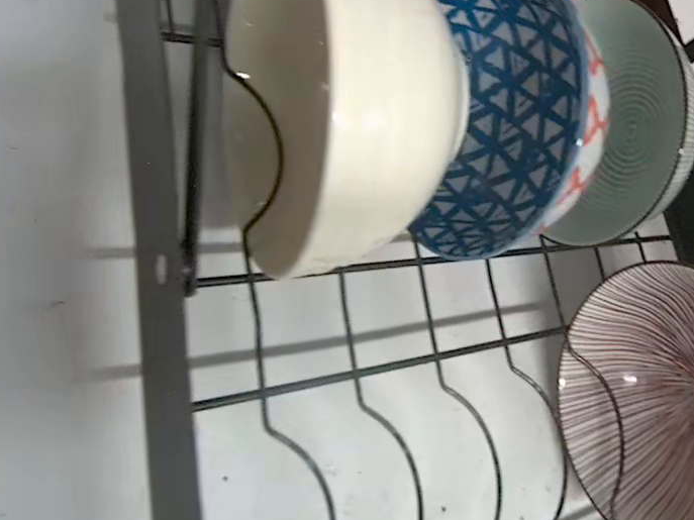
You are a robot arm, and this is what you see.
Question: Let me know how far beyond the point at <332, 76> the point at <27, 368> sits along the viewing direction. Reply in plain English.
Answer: From the camera, the point at <27, 368> is more distant than the point at <332, 76> by 6.6 centimetres.

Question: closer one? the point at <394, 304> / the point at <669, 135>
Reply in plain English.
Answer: Depth-wise, of the point at <394, 304> and the point at <669, 135>, the nearer is the point at <669, 135>.

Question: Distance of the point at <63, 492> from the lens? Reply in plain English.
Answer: The camera sees the point at <63, 492> at a depth of 24.3 centimetres.

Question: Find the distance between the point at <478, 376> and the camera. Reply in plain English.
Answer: Seen from the camera, the point at <478, 376> lies at a depth of 30.9 centimetres.

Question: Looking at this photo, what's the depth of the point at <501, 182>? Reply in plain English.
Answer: Relative to the camera, the point at <501, 182> sits at a depth of 30.6 centimetres.

